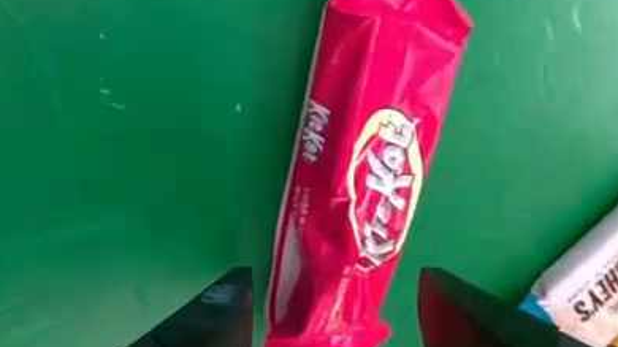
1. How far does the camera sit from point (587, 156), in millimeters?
141 mm
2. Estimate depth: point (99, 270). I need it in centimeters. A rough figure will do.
11 cm
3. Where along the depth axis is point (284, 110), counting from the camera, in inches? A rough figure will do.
4 in
